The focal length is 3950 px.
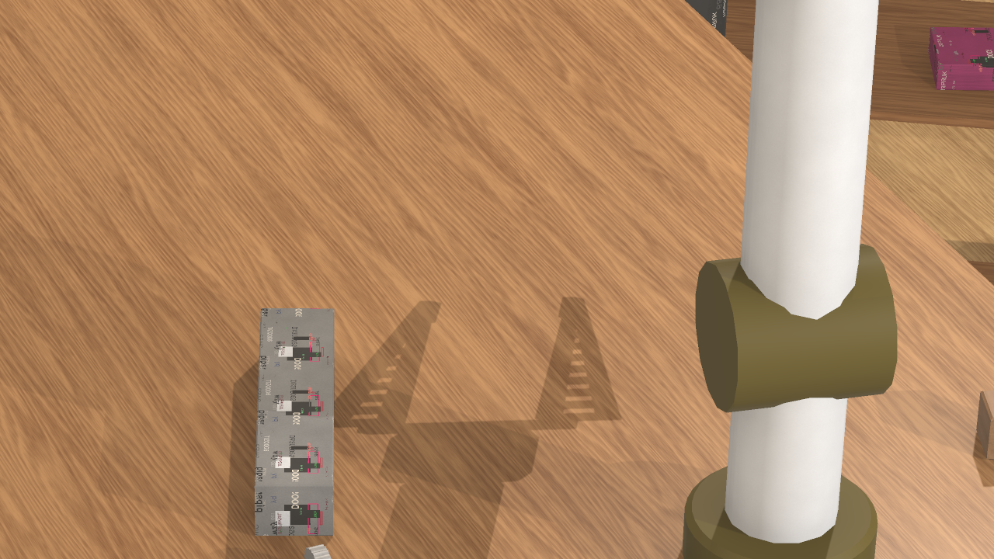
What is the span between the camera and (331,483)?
230.6cm

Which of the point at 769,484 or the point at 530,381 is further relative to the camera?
the point at 530,381

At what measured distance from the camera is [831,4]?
2084mm

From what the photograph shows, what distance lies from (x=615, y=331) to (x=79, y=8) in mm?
559

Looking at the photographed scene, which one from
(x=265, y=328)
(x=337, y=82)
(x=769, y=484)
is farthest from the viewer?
(x=337, y=82)

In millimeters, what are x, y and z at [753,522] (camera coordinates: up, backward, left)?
(-140, -2268, -148)

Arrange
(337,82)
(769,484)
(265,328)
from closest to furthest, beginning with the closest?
(769,484) → (265,328) → (337,82)

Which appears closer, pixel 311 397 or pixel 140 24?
pixel 311 397

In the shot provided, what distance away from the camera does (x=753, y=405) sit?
2.211 m

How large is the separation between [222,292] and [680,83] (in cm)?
41.7

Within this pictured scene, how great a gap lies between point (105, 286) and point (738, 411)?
1.641 ft

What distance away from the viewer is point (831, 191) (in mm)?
2146

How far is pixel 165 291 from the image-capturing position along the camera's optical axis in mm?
2543

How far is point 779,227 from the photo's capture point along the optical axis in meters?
2.160

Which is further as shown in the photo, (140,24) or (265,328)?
(140,24)

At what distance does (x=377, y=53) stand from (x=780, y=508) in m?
0.674

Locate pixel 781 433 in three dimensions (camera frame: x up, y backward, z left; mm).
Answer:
(-87, -2228, -161)

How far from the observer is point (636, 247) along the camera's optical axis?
102.40 inches

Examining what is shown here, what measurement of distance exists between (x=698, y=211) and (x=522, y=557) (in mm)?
408

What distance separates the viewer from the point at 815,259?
2167mm

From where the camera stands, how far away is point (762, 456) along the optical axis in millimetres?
2242

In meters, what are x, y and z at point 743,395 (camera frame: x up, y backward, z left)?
(-0.065, -2.195, -0.137)

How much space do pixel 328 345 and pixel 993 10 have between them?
1697mm
